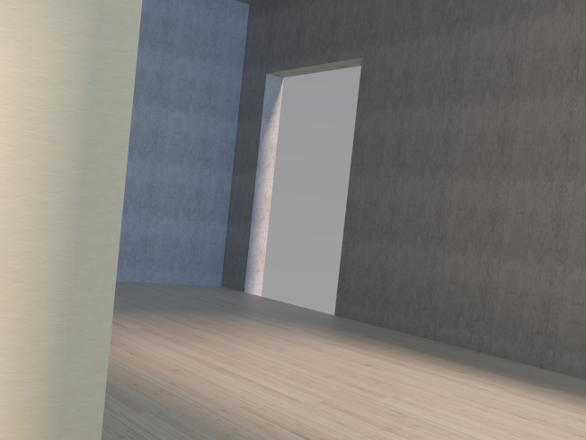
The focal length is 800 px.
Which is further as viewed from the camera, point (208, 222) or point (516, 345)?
point (208, 222)

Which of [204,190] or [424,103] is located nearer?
[424,103]

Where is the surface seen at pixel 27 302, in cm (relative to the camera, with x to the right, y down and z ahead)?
(-55, 17, 168)

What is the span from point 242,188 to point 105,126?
600cm

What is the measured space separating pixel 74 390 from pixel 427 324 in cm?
401

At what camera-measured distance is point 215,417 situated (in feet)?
9.14

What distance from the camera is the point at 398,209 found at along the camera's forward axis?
584 cm

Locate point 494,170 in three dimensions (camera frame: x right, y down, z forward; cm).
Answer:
(130, -32, 509)

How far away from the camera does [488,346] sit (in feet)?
16.4

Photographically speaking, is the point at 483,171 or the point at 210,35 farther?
the point at 210,35

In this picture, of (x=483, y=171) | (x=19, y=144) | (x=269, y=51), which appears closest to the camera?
(x=19, y=144)

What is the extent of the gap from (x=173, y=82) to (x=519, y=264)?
13.1 feet

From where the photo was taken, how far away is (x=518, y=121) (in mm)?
4974

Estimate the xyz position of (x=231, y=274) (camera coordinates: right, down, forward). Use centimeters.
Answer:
(-60, 54, 778)

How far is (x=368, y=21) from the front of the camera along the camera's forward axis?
249 inches

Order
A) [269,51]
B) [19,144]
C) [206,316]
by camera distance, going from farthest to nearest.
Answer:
[269,51] → [206,316] → [19,144]

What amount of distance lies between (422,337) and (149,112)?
3.44 m

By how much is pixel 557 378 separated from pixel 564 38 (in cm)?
201

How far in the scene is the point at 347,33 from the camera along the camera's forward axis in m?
6.56

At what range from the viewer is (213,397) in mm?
3089

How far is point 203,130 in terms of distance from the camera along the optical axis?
25.4 feet

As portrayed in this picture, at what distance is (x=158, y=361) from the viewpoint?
3.72 metres

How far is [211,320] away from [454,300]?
5.34 feet
